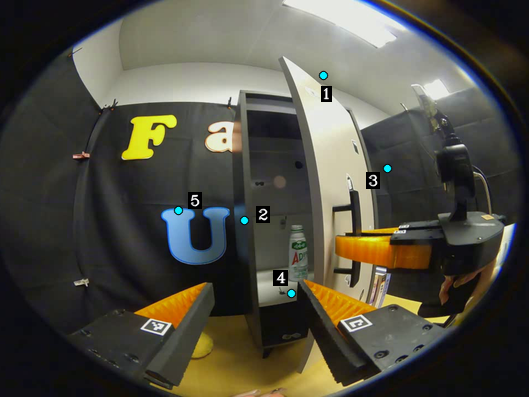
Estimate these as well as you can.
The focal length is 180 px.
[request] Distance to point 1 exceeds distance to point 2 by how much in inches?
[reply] 50.0
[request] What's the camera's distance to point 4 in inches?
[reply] 16.2
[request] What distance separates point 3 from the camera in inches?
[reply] 46.9
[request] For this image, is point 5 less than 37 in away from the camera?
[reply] yes
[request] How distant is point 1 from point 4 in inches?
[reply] 99.1
